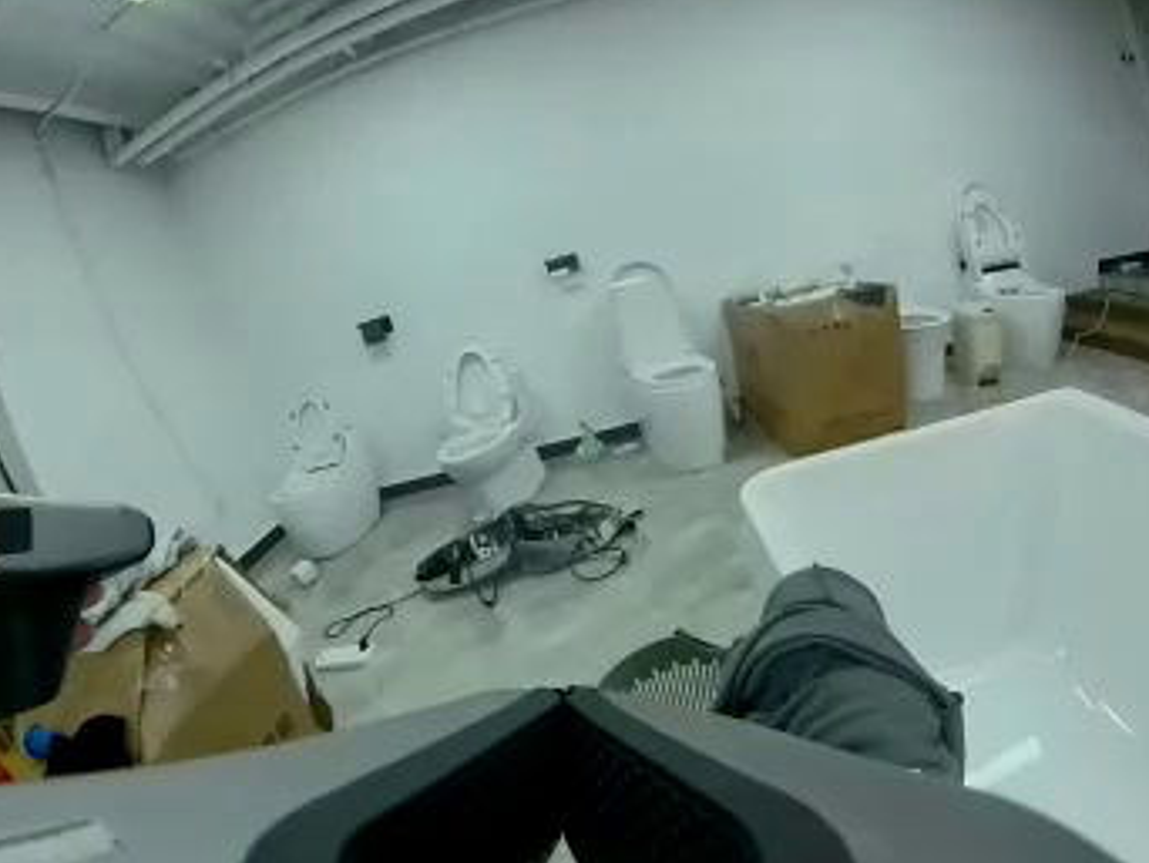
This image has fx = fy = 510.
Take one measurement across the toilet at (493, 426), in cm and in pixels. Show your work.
True size: about 41.2 cm
Edge pixels: (446, 441), (526, 416)
Size in pixels = sqrt((526 - 446)^2 + (441 - 416)^2) = 84 px
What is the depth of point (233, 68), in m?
1.910
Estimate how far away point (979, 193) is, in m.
2.272
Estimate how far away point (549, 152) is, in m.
2.427
